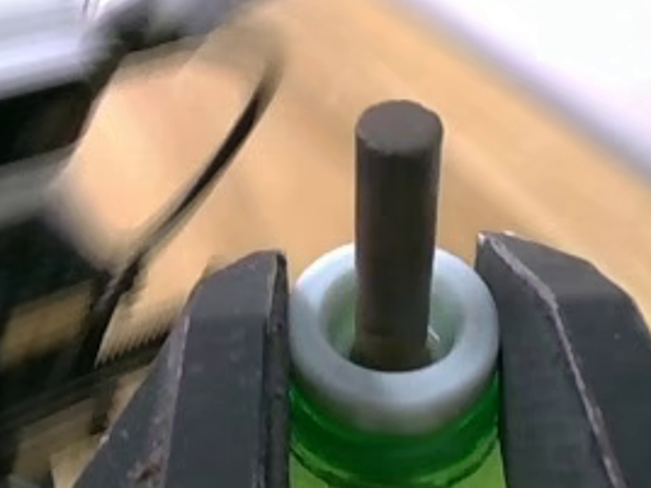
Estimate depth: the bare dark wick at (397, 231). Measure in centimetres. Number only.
8.0
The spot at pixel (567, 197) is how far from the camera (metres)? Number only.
0.434
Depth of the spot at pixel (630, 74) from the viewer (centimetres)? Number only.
48.9
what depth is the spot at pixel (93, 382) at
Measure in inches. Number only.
8.8
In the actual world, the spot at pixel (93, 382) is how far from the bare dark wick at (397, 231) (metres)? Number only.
0.159
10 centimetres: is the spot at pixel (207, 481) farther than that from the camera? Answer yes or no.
no
